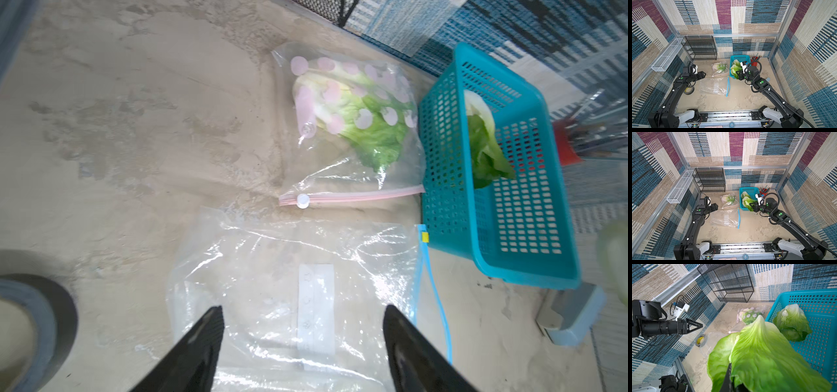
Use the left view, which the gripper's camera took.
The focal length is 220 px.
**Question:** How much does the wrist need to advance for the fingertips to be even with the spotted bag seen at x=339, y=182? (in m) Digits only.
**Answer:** 0.218

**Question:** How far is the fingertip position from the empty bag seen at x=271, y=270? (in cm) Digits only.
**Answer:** 19.3

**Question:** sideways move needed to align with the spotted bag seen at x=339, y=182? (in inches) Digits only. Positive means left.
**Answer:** -2.0

